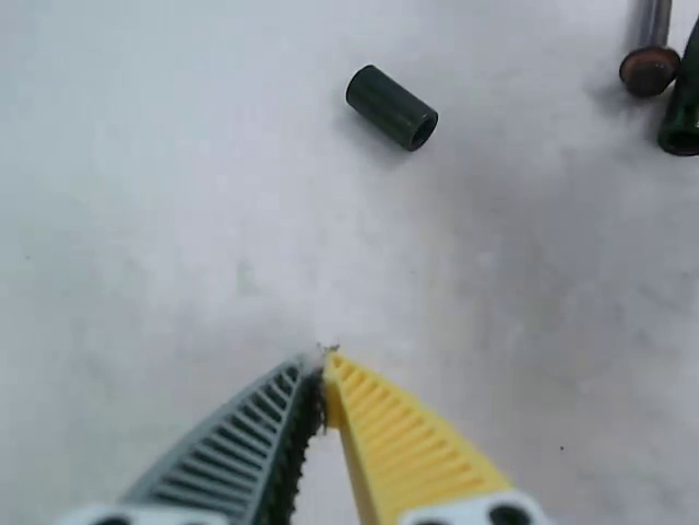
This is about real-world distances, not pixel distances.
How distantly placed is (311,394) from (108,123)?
0.171 meters

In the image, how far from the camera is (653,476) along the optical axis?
0.154 metres

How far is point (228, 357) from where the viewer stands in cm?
17.9

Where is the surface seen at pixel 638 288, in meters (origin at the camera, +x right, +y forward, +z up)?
(0.102, 0.175, -0.009)

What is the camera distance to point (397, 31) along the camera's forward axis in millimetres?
225

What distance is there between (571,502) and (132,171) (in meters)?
0.205

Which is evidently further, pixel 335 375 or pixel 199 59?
pixel 199 59

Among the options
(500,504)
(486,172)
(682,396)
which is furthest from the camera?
(486,172)

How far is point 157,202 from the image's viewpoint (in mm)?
204

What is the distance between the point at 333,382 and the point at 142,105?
0.560 feet

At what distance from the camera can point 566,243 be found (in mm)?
183

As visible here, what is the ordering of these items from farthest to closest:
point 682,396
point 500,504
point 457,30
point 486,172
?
point 457,30 → point 486,172 → point 682,396 → point 500,504

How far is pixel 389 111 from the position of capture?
194 millimetres

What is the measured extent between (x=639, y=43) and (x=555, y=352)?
0.133 m

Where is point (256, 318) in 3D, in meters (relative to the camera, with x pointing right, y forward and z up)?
(-0.035, 0.183, -0.021)

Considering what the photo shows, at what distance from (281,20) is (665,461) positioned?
0.767ft

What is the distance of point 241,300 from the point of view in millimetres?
186

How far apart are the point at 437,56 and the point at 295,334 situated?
0.446 feet

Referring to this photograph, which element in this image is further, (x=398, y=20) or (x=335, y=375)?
(x=398, y=20)

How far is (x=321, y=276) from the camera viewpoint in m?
0.187

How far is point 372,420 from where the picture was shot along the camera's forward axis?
0.102 m

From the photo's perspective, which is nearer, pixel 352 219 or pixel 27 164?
pixel 352 219

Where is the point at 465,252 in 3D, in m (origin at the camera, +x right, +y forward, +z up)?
(0.043, 0.185, 0.004)
